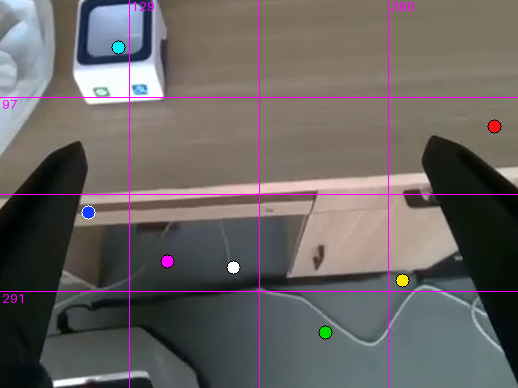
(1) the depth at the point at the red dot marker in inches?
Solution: Approx. 19.6 in.
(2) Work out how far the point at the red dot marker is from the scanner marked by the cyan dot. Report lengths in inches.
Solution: Approx. 16.8 in.
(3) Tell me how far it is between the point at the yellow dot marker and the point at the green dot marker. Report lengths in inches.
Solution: Approx. 9.6 in.
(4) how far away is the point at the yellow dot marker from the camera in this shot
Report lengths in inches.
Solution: Approx. 45.5 in.
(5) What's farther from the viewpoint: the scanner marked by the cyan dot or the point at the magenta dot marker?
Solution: The point at the magenta dot marker.
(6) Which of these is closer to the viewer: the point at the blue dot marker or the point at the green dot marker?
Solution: The point at the blue dot marker.
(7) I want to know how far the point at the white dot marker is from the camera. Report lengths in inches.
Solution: Approx. 45.2 in.
